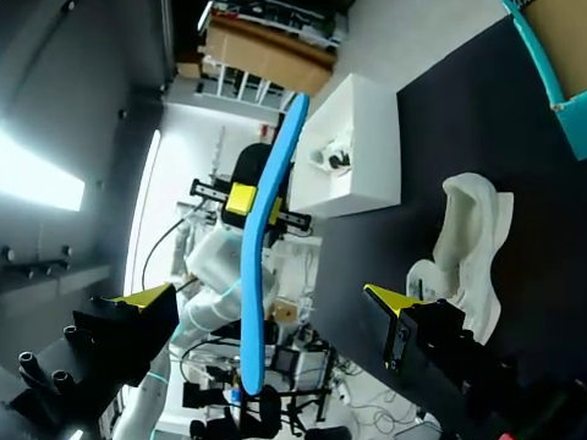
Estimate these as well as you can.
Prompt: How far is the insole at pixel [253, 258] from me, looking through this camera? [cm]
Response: 17.6 centimetres

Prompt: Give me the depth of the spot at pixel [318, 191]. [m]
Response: 0.892 metres

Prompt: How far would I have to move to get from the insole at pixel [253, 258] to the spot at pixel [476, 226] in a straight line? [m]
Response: 0.293 metres

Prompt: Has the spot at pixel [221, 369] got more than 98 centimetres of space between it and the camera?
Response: yep

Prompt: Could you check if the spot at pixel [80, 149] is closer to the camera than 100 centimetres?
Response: nope

